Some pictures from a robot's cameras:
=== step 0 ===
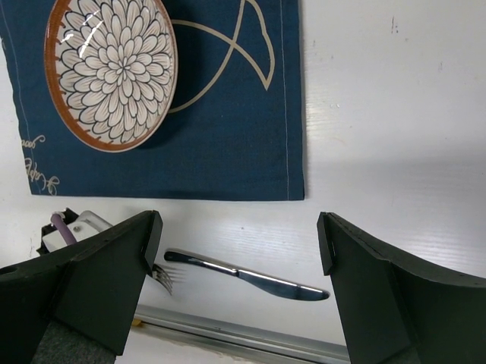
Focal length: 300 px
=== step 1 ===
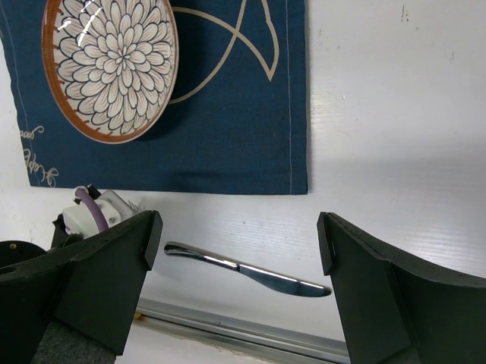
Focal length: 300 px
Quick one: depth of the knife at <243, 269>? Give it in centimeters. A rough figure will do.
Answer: 37
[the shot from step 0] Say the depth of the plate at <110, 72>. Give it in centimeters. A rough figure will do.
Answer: 38
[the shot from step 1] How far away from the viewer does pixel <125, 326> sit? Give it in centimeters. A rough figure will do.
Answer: 12
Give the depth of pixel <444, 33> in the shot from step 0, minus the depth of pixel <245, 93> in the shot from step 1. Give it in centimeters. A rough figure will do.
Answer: -7
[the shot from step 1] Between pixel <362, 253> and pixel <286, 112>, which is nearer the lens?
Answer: pixel <362, 253>
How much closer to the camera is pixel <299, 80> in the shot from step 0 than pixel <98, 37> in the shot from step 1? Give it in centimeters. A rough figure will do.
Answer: 7
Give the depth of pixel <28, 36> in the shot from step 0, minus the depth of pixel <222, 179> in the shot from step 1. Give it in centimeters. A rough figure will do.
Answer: 8
